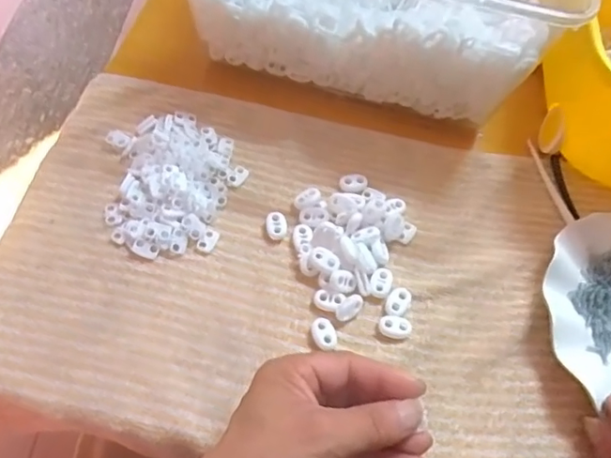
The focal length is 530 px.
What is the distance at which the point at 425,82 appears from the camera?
1.396 feet

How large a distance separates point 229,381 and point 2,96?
1038 millimetres

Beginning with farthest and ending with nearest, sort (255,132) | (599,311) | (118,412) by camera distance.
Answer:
(255,132)
(599,311)
(118,412)

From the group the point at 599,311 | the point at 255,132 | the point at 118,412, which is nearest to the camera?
the point at 118,412

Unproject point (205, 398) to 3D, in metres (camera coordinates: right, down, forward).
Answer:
(-0.064, 0.108, 0.335)

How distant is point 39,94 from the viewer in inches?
43.45

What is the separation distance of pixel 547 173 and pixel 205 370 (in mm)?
319

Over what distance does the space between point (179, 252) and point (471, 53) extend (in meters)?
0.255

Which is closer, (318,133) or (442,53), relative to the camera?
(442,53)

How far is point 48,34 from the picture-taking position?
1.207m

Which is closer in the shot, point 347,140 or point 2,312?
point 2,312

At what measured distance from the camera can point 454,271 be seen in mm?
396

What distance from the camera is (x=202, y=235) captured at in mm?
388

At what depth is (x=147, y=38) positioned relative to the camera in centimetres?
53.3

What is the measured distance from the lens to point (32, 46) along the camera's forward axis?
117.8 centimetres

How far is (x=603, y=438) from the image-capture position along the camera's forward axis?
0.327 meters

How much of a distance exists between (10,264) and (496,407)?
343 millimetres

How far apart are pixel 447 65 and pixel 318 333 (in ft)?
0.723

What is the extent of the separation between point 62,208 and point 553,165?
39.7cm

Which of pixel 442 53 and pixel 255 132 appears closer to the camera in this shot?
pixel 442 53

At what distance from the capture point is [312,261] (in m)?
0.379

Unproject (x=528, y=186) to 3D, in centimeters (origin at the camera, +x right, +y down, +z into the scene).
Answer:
(18.4, -3.5, 44.1)

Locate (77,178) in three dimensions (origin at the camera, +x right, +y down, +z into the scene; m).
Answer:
(-0.175, -0.039, 0.404)
